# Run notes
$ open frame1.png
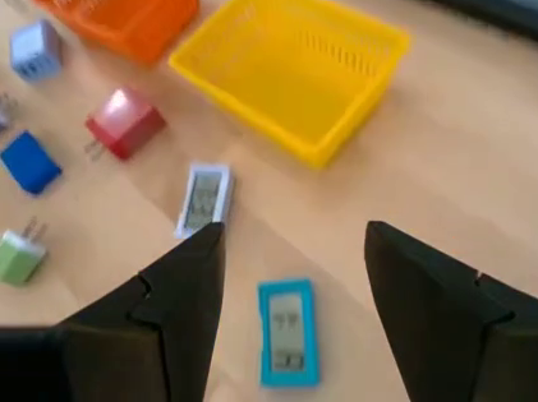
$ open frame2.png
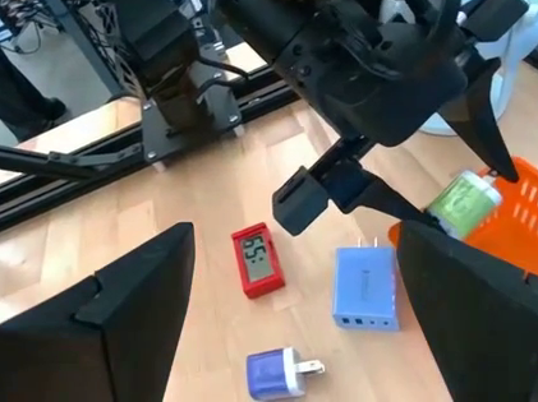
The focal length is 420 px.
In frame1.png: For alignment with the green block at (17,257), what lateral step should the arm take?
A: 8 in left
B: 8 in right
A
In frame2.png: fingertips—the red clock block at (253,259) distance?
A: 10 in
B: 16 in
A
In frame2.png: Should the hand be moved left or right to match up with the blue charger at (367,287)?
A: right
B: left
A
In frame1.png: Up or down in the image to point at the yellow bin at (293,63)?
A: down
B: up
B
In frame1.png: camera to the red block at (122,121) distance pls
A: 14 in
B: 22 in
A
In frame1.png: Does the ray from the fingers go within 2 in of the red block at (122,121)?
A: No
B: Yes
A
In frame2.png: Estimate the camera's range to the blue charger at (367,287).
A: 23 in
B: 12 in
B
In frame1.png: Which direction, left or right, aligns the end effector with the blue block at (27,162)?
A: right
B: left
B
